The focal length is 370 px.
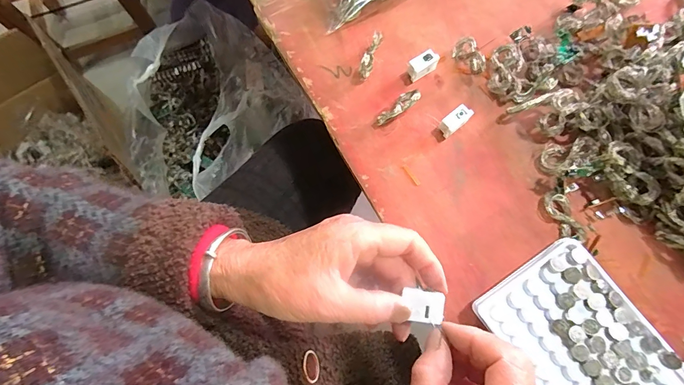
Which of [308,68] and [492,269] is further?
[308,68]

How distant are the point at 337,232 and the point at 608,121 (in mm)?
253

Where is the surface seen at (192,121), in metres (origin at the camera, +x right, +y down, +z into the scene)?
(-0.319, -0.151, 0.785)

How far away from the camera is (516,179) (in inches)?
12.48

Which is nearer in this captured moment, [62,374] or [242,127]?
[62,374]

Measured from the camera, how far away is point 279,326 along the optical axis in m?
0.318

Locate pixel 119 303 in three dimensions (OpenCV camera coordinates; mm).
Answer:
(-120, 60, 199)

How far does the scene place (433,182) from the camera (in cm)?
31.8

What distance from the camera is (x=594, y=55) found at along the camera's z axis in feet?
1.135

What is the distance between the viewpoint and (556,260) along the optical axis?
0.897ft

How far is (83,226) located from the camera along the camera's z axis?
240mm

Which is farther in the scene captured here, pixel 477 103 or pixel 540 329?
pixel 477 103

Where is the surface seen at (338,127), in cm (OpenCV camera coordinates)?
(-0.3, -6.0, 33.8)

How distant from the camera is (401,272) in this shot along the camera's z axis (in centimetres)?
24.4

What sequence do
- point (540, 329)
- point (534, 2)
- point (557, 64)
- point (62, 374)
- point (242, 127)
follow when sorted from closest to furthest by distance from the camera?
point (62, 374), point (540, 329), point (557, 64), point (534, 2), point (242, 127)

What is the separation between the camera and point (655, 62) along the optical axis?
289mm

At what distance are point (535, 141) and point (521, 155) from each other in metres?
0.019

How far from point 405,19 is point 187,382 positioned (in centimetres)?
35.6

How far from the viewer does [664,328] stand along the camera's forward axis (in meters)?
0.279

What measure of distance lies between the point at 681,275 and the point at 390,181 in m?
0.240

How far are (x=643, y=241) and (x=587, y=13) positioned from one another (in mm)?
217

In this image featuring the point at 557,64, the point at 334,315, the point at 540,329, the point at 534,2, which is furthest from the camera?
the point at 534,2

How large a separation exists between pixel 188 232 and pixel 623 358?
306 millimetres
